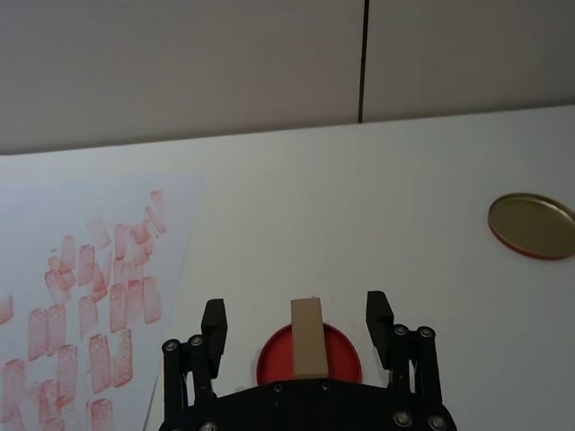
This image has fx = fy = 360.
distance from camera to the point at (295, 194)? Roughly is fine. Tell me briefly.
Looks like 33 centimeters.
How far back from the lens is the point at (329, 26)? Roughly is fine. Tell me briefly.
Close to 32 centimeters.
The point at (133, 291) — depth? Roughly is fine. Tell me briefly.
Roughly 28 centimeters.
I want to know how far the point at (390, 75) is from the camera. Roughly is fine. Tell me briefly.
Estimated at 35 centimeters.
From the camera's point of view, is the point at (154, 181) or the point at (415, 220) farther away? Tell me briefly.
The point at (154, 181), I'd say.
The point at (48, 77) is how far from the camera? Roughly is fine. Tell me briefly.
I'd estimate 35 centimeters.
